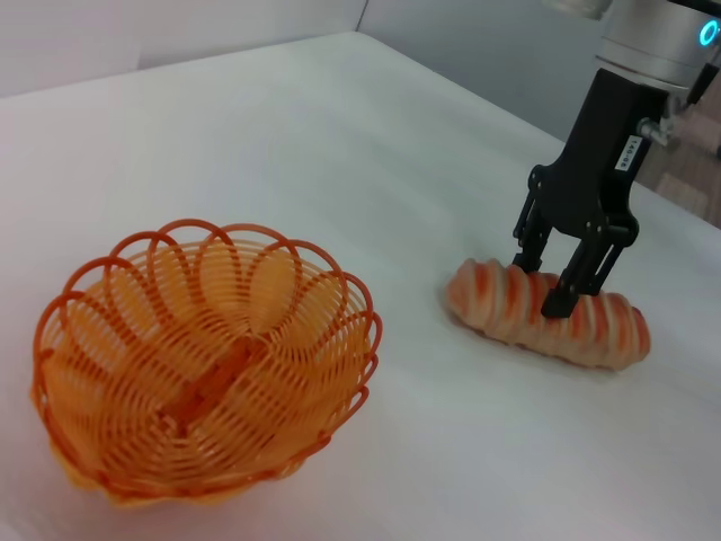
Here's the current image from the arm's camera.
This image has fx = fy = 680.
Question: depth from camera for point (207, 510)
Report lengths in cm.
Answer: 28.0

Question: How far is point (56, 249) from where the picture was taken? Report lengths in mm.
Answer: 368

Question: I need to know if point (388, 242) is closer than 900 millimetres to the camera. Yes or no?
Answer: Yes.

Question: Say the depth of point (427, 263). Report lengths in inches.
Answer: 19.4

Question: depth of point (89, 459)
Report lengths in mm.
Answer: 254

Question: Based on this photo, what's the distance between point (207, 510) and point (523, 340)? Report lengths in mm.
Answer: 241

